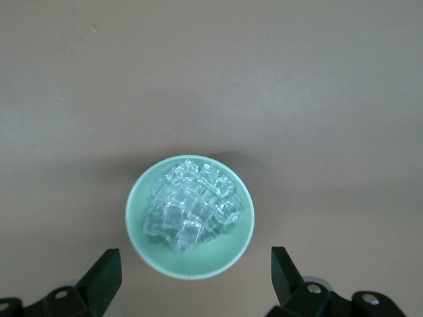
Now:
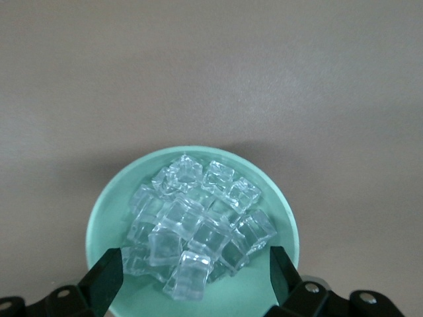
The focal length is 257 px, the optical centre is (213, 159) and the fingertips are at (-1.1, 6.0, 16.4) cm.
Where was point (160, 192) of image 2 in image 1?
[171, 182]
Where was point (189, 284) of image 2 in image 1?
[187, 239]
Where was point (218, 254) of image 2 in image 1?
[206, 223]
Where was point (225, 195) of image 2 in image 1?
[212, 185]
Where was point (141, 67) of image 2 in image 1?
[160, 100]
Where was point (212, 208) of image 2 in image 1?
[203, 194]
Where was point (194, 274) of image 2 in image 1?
[190, 233]
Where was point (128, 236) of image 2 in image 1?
[148, 210]
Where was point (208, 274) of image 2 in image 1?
[199, 234]
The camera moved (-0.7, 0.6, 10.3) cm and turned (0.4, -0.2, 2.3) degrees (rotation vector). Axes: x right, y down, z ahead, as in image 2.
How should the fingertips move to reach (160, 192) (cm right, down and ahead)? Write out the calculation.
Same point in image 1: (171, 182)
Lens distortion: small
Corrected for the turn = (171, 182) rotated by (-0.4, 0.2, -2.3) degrees = (173, 185)
Parallax in x = 173 - 160 = 13 px
Pixels from centre = 173 - 213 = -40 px
Depth = (focal length * move right - pixels from centre * move ahead) / parallax = (257 * (-0.7) - (-40) * 10.3) / 13 = (-179.9 - (-412)) / 13 = 232.1 / 13 = 17.9 cm
Right of the camera = (x - centre x) * depth / focal length = (160 - 213) * 17.9 / 257 = -3.7 cm
Down from the camera = (y - centre y) * depth / focal length = (192 - 159) * 17.9 / 257 = 2.3 cm
From the fingertips = (right, down, depth) - fingertips = (-3.7, 2.3, 17.9) - (-1.1, 6.0, 16.4) = (-2.6, -3.7, 1.5) cm
Would closing now pinch that exact spot? no
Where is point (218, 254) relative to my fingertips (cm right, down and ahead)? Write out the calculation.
Same point in image 1: (206, 223)
Lens distortion: small
Corrected for the turn = (206, 223) rotated by (-0.4, 0.2, -2.3) degrees = (210, 225)
Parallax in y = 225 - 254 = -29 px
Pixels from centre = 225 - 159 = 66 px
Depth = (focal length * move down - pixels from centre * move ahead) / parallax = (257 * 0.6 - 66 * 10.3) / (-29) = (154.2 - 679.8) / (-29) = -525.6 / (-29) = 18.1 cm
Right of the camera = (x - centre x) * depth / focal length = (218 - 213) * 18.1 / 257 = 0.4 cm
Down from the camera = (y - centre y) * depth / focal length = (254 - 159) * 18.1 / 257 = 6.7 cm
From the fingertips = (right, down, depth) - fingertips = (0.4, 6.7, 18.1) - (-1.1, 6.0, 16.4) = (1.5, 0.7, 1.7) cm
Would closing now pinch that exact spot? no
